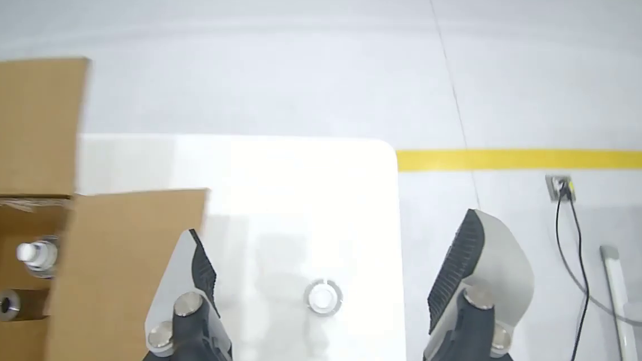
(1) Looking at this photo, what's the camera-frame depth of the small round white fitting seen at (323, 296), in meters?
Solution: 0.345 meters.
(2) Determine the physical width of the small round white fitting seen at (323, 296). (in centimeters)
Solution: 4.9 centimeters.
